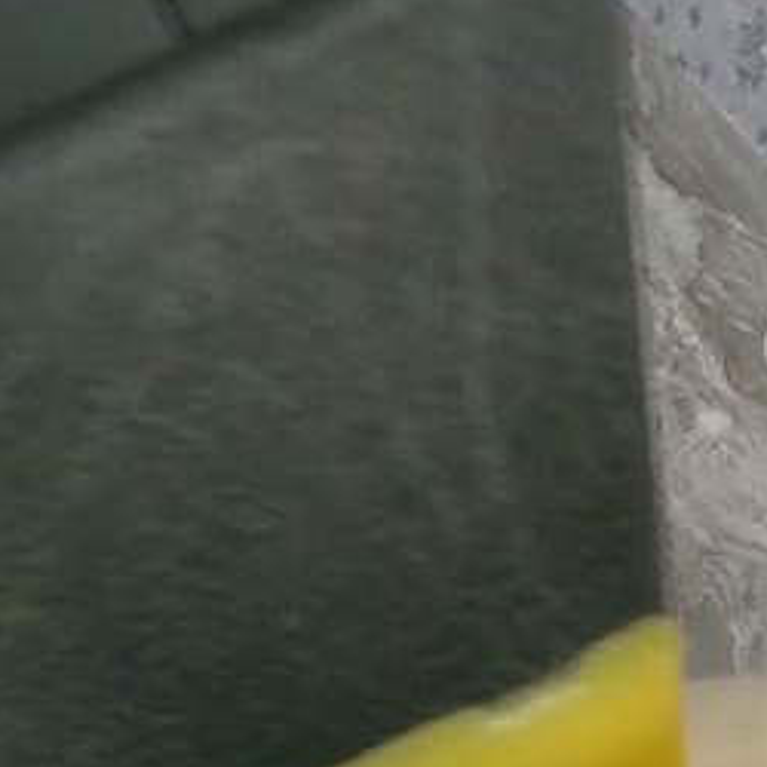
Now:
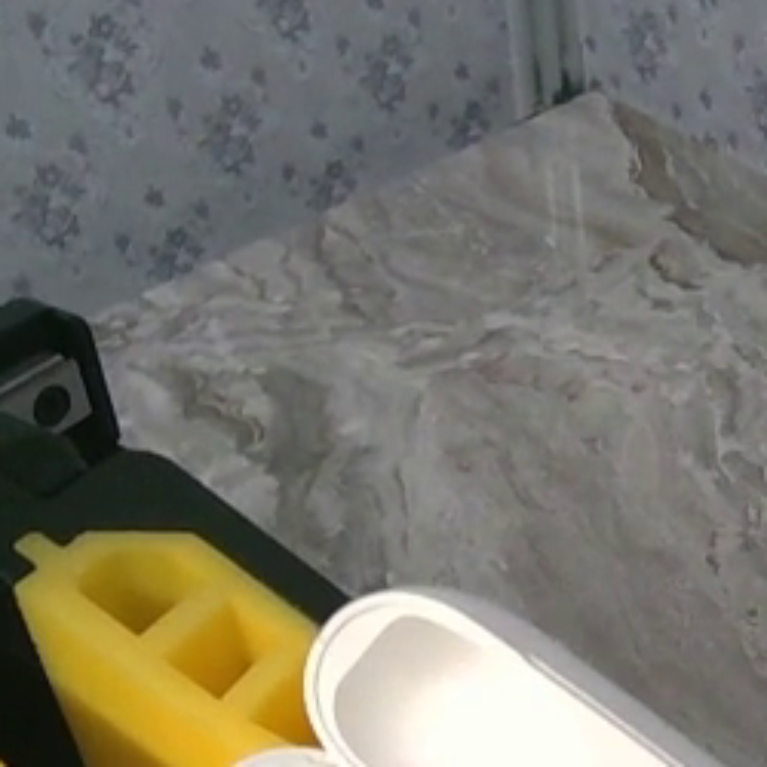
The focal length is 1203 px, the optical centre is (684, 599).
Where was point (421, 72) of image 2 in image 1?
out of view
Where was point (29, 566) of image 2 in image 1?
moved
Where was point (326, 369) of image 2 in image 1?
hidden
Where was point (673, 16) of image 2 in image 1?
out of view
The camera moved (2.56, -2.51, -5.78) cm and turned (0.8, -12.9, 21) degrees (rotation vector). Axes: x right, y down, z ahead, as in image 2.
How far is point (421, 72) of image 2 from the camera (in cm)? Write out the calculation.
In image 1: out of view, so can't triangulate
Estimated depth ≈ 79.4 cm
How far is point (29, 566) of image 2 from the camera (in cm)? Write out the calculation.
In image 1: it moved, so can't triangulate
Estimated depth ≈ 12.9 cm
